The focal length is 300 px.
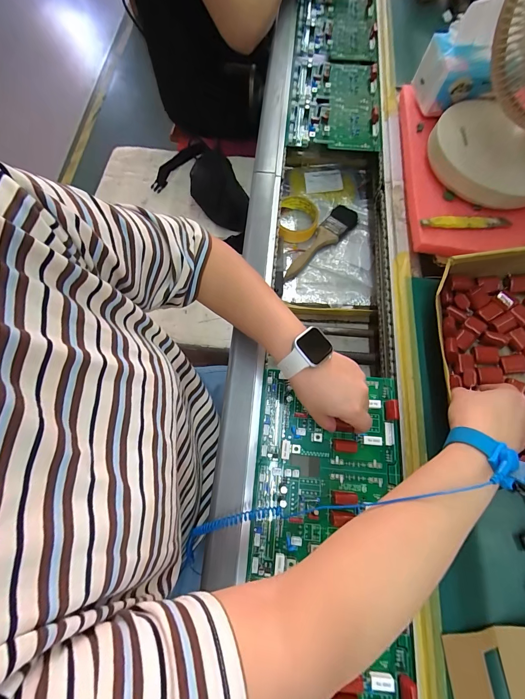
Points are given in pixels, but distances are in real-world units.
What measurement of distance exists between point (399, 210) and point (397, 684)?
593 millimetres

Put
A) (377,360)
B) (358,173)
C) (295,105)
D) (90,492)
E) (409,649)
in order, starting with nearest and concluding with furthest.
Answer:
(90,492) < (409,649) < (377,360) < (295,105) < (358,173)

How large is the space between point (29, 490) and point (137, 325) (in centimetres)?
15.6

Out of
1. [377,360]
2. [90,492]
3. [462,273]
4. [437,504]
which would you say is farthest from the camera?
[377,360]

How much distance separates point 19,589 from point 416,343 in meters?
0.44

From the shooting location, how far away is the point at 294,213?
0.60m

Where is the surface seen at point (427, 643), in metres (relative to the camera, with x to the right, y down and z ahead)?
(0.168, 0.299, 0.307)

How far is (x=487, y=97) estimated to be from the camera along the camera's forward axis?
1.546ft

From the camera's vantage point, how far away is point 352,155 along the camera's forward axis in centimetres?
61.4

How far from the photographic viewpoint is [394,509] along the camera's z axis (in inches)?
9.41

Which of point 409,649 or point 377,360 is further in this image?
point 377,360

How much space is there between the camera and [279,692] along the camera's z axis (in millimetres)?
182

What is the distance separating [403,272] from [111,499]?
1.486 ft

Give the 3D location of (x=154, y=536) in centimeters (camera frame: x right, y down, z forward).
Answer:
(-8.4, 14.7, 23.6)

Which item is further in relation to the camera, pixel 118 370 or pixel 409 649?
pixel 409 649

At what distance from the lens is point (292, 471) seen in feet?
1.20

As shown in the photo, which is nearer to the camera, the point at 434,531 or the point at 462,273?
the point at 434,531

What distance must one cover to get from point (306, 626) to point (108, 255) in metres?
0.32

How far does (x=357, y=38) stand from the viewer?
2.177 ft

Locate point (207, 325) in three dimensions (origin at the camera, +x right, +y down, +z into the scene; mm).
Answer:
(-123, -52, 672)

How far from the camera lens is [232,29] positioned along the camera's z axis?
2.297ft

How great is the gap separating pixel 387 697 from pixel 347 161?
809 mm

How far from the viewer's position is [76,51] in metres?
1.73
